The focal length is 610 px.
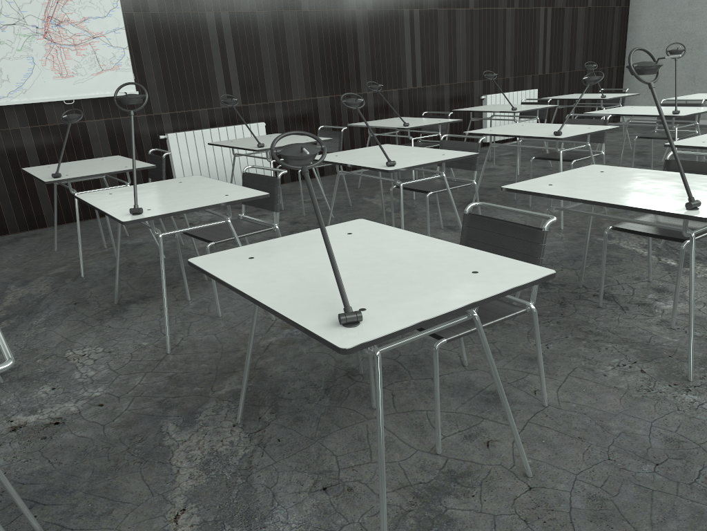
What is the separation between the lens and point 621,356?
2527mm

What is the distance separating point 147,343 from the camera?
9.72ft

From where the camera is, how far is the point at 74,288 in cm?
383

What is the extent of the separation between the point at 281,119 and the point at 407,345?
4434 mm

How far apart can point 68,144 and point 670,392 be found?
16.8 feet

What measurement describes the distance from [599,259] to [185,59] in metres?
4.27

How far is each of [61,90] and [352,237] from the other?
4279mm

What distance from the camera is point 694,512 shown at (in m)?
1.68

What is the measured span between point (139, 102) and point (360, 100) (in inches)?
55.2

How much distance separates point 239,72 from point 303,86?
767 millimetres

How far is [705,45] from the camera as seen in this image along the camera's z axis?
29.3ft

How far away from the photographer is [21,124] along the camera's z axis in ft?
17.1

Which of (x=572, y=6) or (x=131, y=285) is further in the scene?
(x=572, y=6)

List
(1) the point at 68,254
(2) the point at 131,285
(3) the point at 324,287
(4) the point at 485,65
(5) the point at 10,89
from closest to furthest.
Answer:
(3) the point at 324,287, (2) the point at 131,285, (1) the point at 68,254, (5) the point at 10,89, (4) the point at 485,65

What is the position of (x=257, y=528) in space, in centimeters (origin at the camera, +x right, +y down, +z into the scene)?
(-27, 75, 175)

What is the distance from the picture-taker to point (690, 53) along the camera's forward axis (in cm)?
912

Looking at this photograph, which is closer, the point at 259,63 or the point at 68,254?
the point at 68,254

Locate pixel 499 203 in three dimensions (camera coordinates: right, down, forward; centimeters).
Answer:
(125, -53, 523)

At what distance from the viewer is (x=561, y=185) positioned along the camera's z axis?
8.70 ft

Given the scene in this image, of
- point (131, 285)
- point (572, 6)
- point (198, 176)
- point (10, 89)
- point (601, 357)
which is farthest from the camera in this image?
point (572, 6)

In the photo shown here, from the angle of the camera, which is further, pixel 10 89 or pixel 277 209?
pixel 10 89

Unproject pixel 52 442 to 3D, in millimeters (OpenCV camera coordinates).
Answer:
(-1091, 638, 2216)

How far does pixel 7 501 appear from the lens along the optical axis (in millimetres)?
1923
